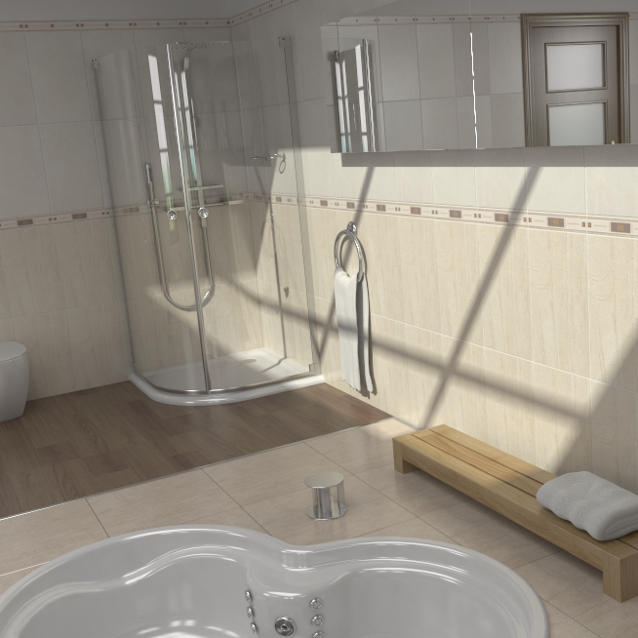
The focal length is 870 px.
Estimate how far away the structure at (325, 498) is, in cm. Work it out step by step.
Opposite edges: (325, 471), (325, 520)
Physical span ≈ 18.4 cm
Span in the image = 520 - 471 = 49 px
Distance from the camera = focal length · physical span / span in the image = 870 · 18.4 / 49 = 326.7 cm
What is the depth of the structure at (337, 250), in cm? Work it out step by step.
Opposite edges: (352, 221), (357, 280)
Physical span ≈ 30.0 cm
Span in the image = √((357 - 352)² + (280 - 221)²) = 59 px
Distance from the camera = focal length · physical span / span in the image = 870 · 30.0 / 59 = 442.4 cm
